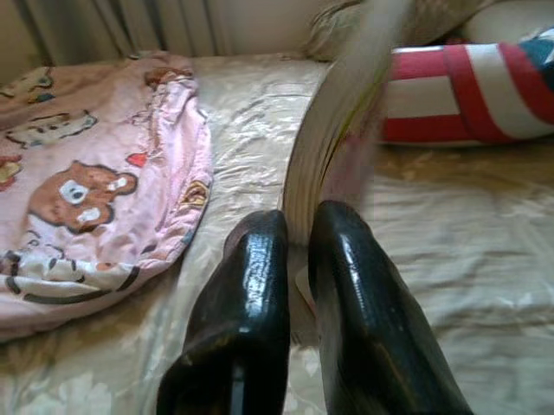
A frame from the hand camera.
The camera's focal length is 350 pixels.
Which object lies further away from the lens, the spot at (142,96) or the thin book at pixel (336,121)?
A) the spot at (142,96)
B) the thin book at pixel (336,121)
A
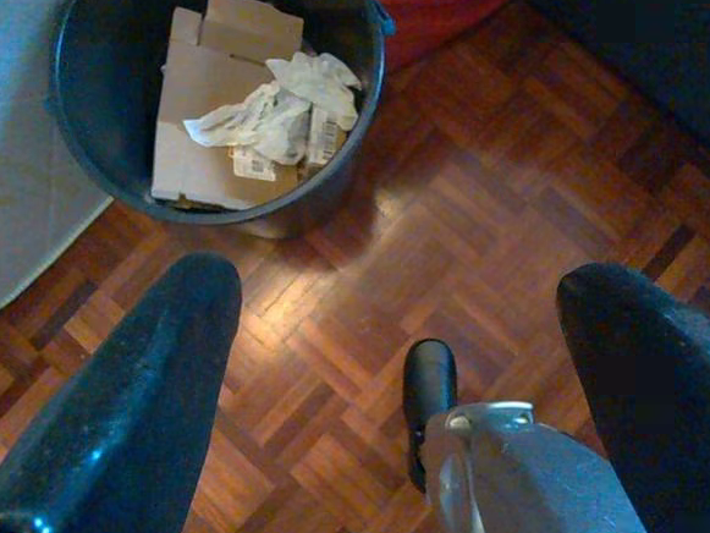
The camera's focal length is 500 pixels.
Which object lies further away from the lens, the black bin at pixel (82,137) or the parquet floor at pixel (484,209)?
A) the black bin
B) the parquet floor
B
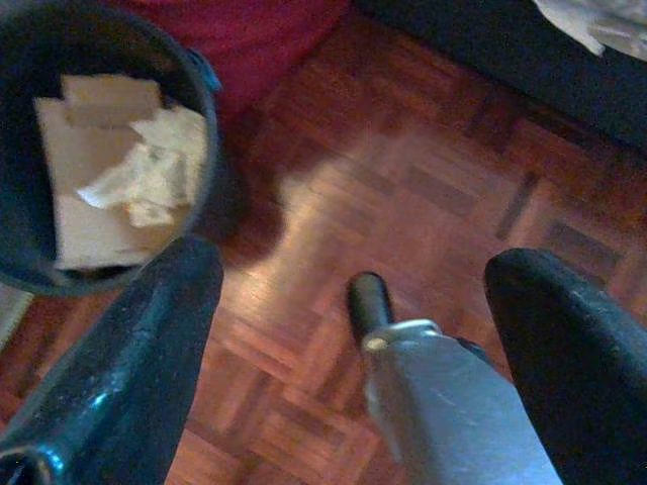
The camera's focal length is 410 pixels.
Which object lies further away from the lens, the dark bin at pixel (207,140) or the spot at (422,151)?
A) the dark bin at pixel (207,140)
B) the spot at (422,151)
B
